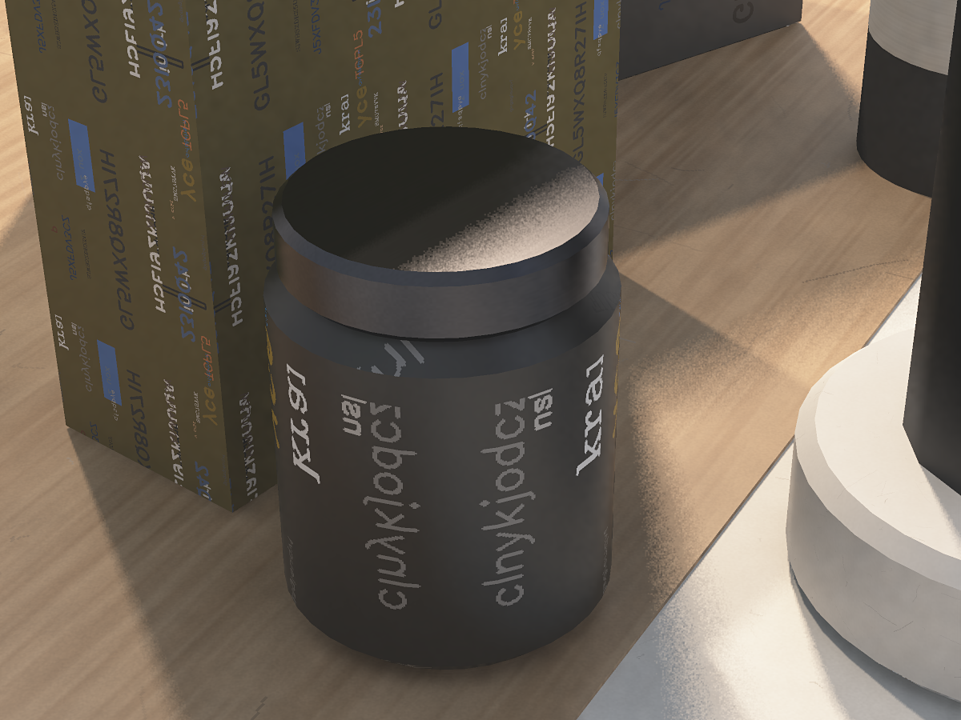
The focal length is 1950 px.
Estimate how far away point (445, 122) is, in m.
0.469
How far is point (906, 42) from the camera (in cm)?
57.4
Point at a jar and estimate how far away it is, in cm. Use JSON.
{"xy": [444, 393], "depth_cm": 36.5}
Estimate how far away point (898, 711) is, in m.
0.398
